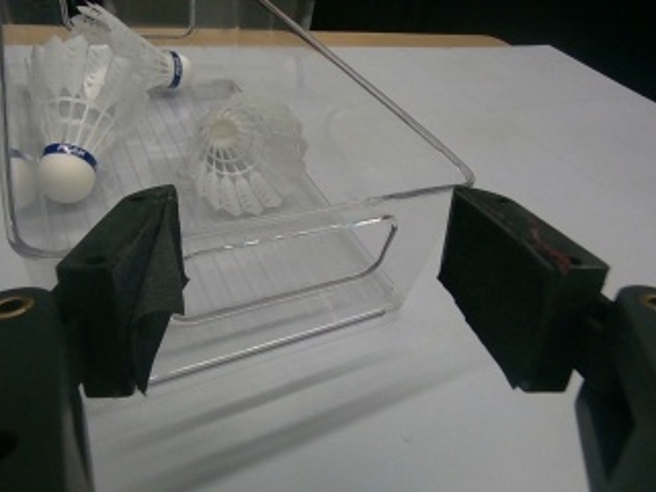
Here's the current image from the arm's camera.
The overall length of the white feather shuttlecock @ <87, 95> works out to 8.1 cm.
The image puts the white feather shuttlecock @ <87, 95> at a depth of 22.3 cm.
